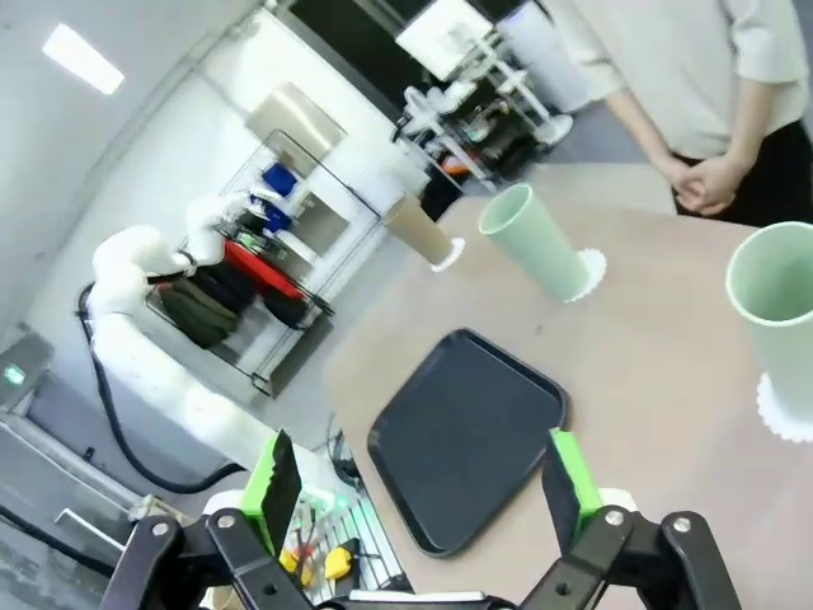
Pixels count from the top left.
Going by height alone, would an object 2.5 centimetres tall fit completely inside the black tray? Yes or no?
no

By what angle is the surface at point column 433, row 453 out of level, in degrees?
1°

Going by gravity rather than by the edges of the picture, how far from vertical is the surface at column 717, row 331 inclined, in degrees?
90°

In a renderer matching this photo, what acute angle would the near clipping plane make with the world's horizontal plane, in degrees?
66°

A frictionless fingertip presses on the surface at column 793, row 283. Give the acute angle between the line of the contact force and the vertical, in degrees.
84°

